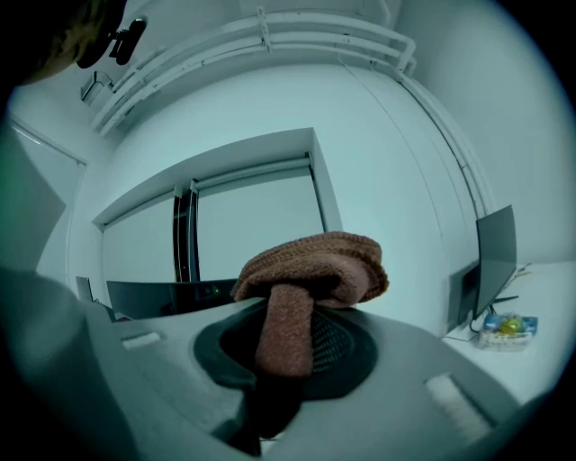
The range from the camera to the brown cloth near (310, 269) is 7.9 cm.
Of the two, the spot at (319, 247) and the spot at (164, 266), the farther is the spot at (164, 266).
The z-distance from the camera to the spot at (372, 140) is 52.5 cm.
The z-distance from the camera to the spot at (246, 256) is 65.8 cm.
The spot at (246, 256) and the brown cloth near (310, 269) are 63.2 cm apart.
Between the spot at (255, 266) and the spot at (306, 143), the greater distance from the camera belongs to the spot at (306, 143).
